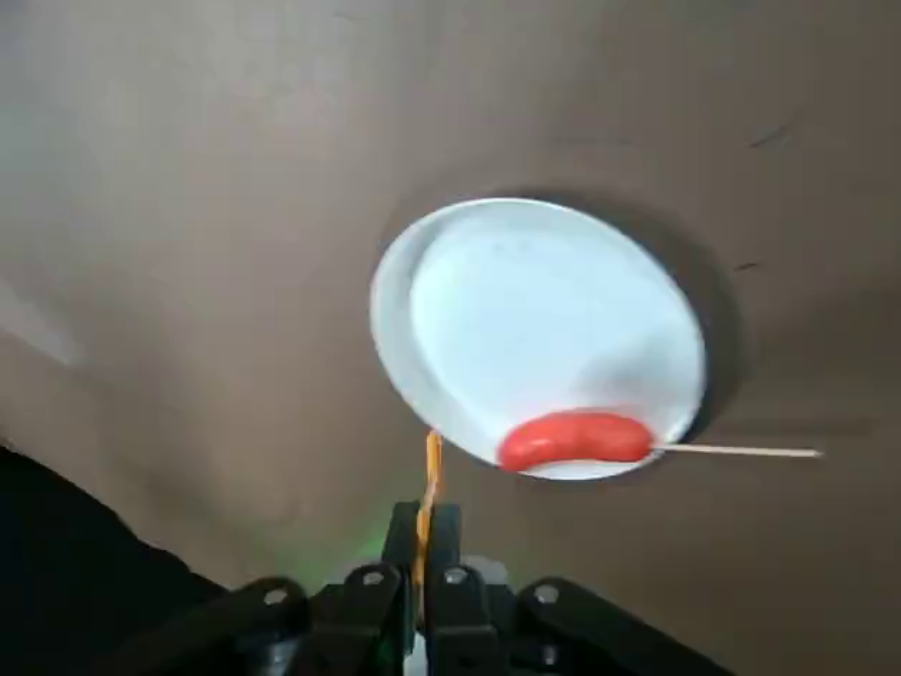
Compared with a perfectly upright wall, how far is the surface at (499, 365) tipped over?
88 deg
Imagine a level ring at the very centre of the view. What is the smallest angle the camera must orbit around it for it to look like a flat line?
48 deg
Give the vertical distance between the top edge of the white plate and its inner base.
1.5 centimetres
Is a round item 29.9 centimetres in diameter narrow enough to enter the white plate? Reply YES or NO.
NO
